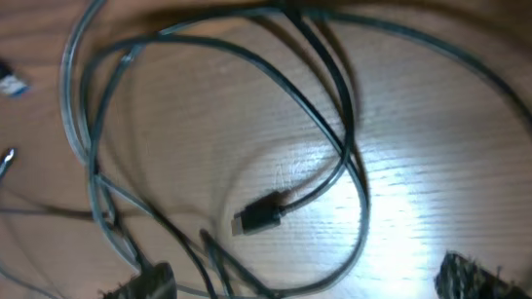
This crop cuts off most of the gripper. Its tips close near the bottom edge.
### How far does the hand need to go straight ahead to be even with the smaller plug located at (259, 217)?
9.4 centimeters

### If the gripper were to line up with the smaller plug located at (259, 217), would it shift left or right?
Left

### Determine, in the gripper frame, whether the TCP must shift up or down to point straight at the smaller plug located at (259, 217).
Down

